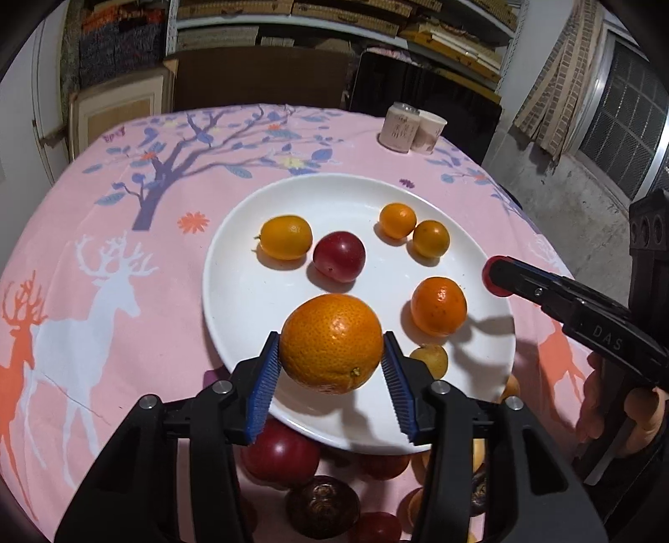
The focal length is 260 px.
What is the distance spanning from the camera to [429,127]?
0.418 m

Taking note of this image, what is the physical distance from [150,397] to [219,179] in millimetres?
270

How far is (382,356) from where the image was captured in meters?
0.109

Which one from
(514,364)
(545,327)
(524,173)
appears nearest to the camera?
(514,364)

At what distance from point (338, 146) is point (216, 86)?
3.172 feet

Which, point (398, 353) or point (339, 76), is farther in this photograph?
point (339, 76)

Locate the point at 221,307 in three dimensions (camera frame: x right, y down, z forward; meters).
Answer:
(-0.066, 0.019, 0.145)

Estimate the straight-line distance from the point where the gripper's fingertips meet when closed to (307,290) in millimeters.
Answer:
70

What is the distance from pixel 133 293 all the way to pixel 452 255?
30.2 centimetres

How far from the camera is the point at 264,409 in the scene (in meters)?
0.080

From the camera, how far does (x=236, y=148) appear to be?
0.334 meters

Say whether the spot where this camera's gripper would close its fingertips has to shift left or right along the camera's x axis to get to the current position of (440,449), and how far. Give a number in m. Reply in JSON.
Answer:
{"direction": "right", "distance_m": 0.027}

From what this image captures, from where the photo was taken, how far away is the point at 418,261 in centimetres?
24.2

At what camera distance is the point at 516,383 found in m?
0.153

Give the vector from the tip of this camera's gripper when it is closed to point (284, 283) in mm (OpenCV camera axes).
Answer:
(-34, -29, 62)

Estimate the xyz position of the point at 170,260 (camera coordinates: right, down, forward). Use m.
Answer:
(-0.137, -0.013, 0.190)

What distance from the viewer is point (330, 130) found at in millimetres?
432

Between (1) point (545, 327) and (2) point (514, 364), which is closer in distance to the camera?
(2) point (514, 364)

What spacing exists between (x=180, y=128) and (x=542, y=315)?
0.648 metres

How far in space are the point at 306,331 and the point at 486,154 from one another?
1.913m

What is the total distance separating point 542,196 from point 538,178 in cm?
11.3

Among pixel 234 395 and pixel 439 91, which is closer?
pixel 234 395

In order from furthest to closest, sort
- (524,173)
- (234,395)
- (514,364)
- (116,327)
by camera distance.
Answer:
(524,173) > (514,364) > (116,327) > (234,395)

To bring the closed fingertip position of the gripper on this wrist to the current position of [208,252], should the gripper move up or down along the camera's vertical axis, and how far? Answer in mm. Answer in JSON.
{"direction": "up", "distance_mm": 51}

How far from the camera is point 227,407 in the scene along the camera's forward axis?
6.7 centimetres

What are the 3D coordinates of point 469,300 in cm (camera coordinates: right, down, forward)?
(13.3, 2.4, 22.1)

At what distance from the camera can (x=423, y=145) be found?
0.454m
